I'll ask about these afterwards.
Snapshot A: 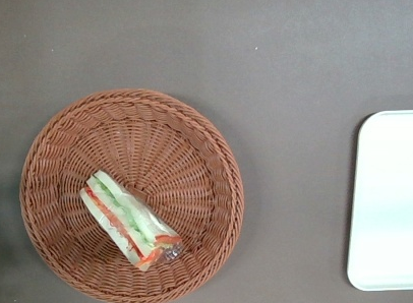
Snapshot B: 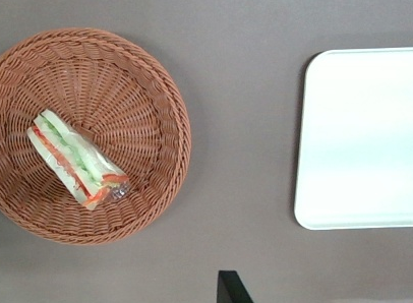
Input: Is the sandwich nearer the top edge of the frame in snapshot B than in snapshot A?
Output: yes
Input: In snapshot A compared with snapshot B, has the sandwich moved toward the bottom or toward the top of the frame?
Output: toward the bottom
